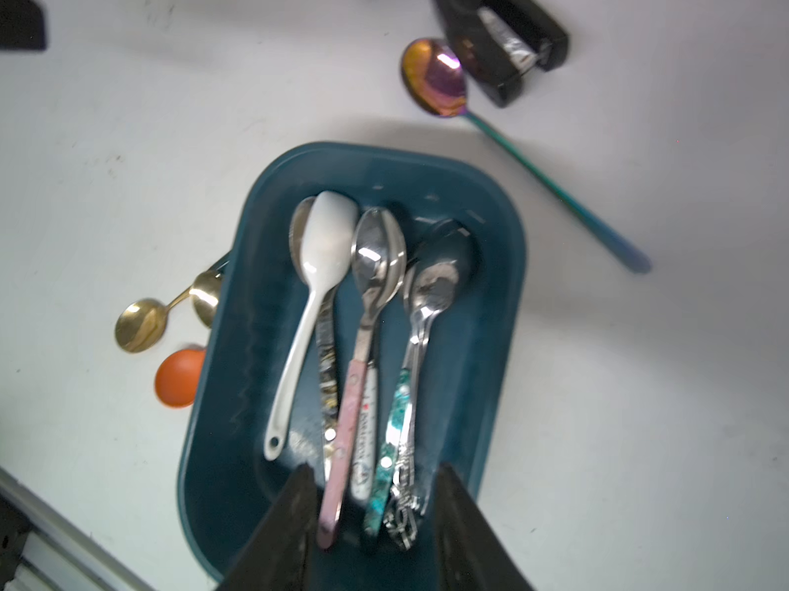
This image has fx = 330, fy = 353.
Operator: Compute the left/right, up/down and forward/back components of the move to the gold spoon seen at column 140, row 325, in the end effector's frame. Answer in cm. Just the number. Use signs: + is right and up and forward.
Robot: (-19.3, -6.5, 18.1)
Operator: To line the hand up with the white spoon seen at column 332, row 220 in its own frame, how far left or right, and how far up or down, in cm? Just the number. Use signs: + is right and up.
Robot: (-2.3, 2.7)
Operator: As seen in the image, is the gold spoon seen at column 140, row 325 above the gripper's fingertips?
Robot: yes
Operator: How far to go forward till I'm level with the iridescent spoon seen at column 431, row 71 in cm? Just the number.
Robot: 21.6
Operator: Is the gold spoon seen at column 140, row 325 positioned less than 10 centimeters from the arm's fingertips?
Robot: no
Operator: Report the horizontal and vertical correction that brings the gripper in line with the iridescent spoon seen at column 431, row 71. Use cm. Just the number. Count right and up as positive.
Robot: (4.7, 11.3)
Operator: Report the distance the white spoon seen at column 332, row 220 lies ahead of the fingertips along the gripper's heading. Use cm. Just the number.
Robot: 16.3
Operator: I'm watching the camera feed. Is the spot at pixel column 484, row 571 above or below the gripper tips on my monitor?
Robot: below
